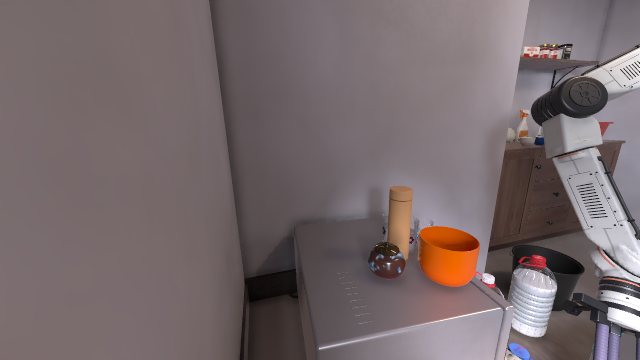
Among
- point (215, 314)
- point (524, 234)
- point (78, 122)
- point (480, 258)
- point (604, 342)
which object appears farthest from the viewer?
point (524, 234)

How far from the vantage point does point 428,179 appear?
0.916 m

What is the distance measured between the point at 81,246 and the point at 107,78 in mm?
103

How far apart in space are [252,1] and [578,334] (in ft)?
6.299

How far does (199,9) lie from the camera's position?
456 mm

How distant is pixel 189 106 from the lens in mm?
319

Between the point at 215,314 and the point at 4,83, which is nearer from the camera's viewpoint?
the point at 4,83

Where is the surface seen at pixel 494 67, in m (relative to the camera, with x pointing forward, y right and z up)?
(0.880, 0.677, 0.437)

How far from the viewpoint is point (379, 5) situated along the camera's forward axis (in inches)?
28.09

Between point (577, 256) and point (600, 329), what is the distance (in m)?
1.812

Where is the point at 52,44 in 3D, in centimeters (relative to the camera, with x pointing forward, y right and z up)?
(10.4, -12.3, 6.2)

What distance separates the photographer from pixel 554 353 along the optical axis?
99.2cm

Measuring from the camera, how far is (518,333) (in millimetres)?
1089

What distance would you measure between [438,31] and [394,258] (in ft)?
2.579

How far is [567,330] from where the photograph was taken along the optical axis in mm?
1097

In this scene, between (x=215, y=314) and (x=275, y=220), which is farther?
(x=275, y=220)

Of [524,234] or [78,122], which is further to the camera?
[524,234]

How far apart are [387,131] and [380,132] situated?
0.028 m

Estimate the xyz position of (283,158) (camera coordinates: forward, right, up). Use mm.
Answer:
(741, -119, 70)

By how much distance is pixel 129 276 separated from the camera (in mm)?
145

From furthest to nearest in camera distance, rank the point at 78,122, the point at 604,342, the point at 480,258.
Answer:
the point at 480,258, the point at 604,342, the point at 78,122

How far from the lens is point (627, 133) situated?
1990mm

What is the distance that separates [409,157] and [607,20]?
2.868 meters
